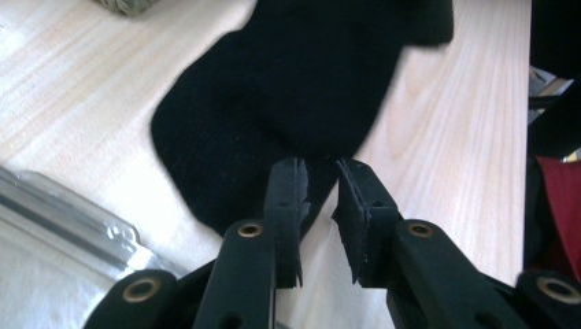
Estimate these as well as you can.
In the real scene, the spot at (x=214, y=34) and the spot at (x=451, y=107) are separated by 5 in, point to point.
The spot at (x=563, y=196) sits 8 in from the camera.
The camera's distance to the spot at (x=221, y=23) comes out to 6 in.
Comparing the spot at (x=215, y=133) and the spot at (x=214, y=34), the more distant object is the spot at (x=214, y=34).
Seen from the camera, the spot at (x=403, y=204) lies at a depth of 5 in.
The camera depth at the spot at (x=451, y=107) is 6 in.
